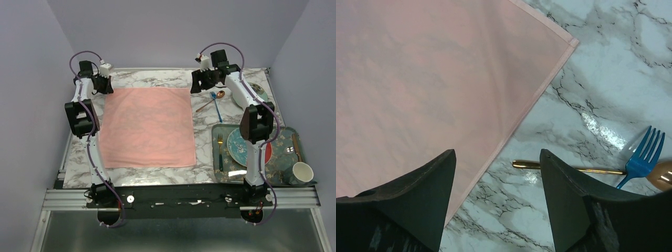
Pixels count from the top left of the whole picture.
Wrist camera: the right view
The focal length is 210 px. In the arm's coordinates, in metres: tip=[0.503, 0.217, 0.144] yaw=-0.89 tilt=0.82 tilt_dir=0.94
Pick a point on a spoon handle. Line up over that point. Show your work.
Spoon handle: at (594, 170)
Where the gripper would land: (526, 133)
Error right in the image ≈ 0.083 m
Error up in the image ≈ -0.043 m
Image right, in the arm's axes = (cos(yaw), sin(yaw)) = (cos(-0.89), sin(-0.89)) = (0.629, -0.777)
Image up, in the arm's axes = (-sin(yaw), cos(yaw)) = (0.777, 0.629)
Move = error right × image right + error up × image up = 0.083 × (0.629, -0.777) + (-0.043) × (0.777, 0.629) = (0.019, -0.092) m
New position = tip + move = (0.503, 0.217) + (0.019, -0.092) = (0.522, 0.125) m
Length of the move = √(0.019² + (-0.092)²) = 0.094 m
Lined up already (within 0.02 m)? 0.094 ≥ 0.02, so no
